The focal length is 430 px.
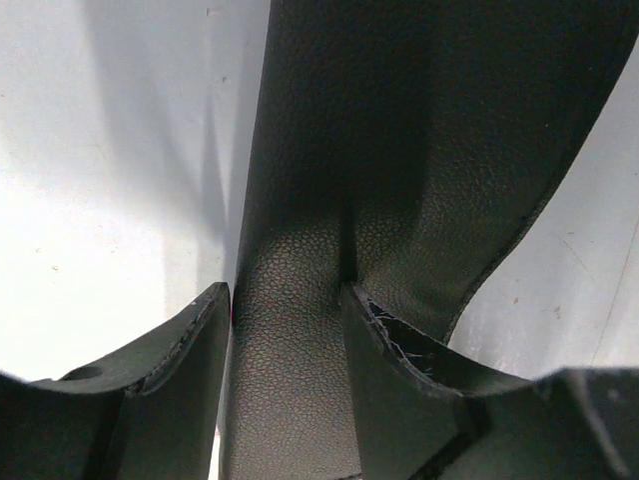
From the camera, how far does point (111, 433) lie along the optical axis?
5.2cm

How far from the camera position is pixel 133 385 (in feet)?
0.210

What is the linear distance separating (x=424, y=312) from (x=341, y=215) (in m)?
0.056

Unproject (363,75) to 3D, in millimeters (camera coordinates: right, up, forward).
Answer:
(13, 47, 125)

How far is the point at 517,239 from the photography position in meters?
0.167

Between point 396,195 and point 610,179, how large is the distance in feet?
0.321

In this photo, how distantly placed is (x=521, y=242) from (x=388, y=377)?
0.123 meters

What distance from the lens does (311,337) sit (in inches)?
6.19

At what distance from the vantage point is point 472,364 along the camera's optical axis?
3.26 inches

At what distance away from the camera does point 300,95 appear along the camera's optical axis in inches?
4.90

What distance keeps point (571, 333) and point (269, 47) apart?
0.621 feet

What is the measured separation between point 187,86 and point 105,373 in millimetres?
92

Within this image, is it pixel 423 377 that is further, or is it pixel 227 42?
pixel 227 42

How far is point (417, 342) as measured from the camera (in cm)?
9.5

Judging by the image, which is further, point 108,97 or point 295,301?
point 295,301

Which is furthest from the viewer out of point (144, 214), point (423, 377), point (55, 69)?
point (144, 214)

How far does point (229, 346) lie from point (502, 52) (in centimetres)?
13.3

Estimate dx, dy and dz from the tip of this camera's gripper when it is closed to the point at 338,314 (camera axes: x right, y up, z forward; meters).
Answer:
(0.019, -0.008, 0.008)

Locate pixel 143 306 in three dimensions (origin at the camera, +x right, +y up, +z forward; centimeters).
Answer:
(-6.7, -2.5, 15.9)

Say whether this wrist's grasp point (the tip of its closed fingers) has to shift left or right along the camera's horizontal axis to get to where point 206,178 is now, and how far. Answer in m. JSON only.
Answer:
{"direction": "left", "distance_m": 0.026}

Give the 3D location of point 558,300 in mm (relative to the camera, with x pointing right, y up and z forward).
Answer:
(108, -27, 201)

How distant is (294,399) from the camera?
0.167 metres

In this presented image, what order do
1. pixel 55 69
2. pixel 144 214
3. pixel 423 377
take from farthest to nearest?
pixel 144 214
pixel 55 69
pixel 423 377

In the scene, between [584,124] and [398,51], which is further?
[584,124]

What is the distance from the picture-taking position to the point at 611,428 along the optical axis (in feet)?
0.109

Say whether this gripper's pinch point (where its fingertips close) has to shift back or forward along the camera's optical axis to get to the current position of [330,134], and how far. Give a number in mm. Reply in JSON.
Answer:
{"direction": "back", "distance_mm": 19}

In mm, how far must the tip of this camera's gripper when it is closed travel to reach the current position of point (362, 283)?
28
